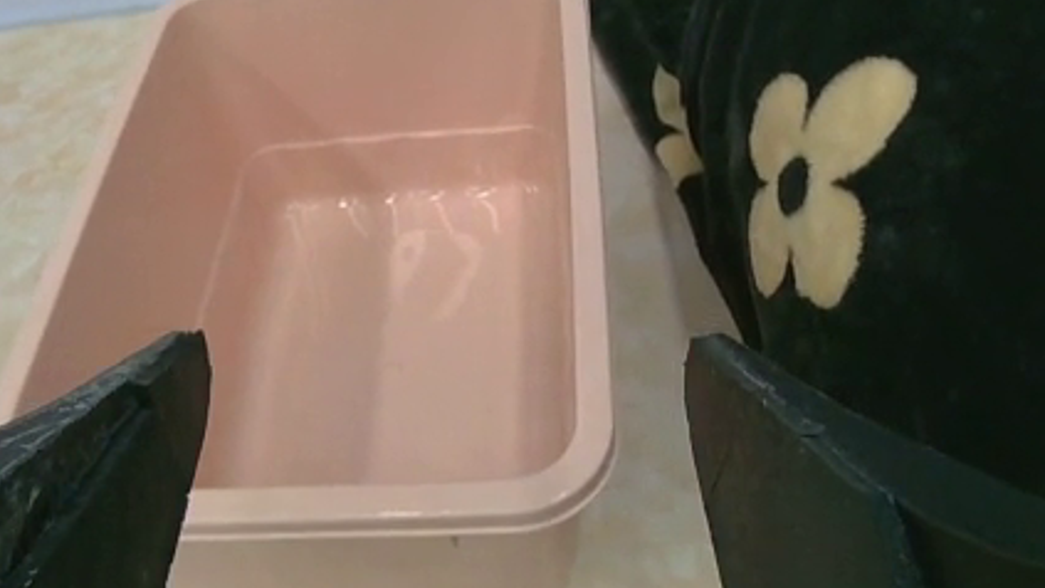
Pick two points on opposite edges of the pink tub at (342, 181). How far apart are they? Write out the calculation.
True size ≈ 21.1 cm
Opposite edges: (41, 289), (604, 281)
Size in pixels = √((604 - 41)² + (289 - 281)²) = 563 px
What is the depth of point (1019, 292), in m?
0.23
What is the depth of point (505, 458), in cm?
45.0
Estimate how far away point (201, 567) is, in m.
0.35
